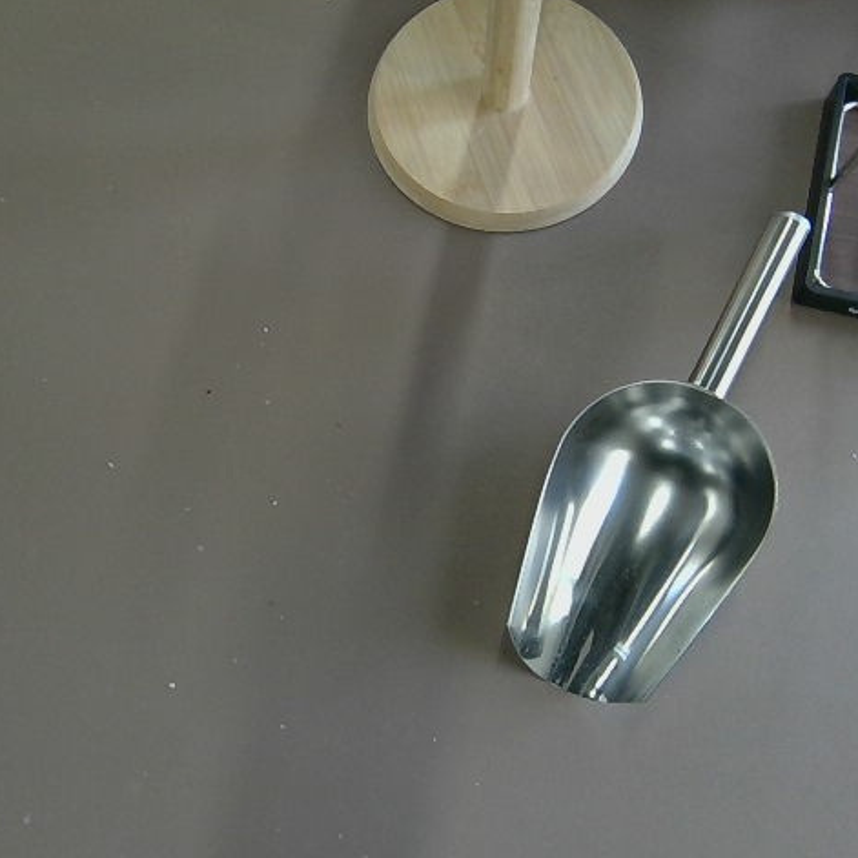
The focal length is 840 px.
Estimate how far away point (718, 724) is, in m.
0.381
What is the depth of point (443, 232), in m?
0.452
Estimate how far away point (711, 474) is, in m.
0.380
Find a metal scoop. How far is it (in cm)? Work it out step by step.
Pixel: (654, 510)
Edge pixels: (563, 686), (798, 215)
Apparent span = √((798 - 563)² + (686 - 215)²) = 526 px
Physical span ≈ 23.7 cm
Distance = focal length · physical span / apparent span = 840 · 23.7 / 526 = 37.8 cm
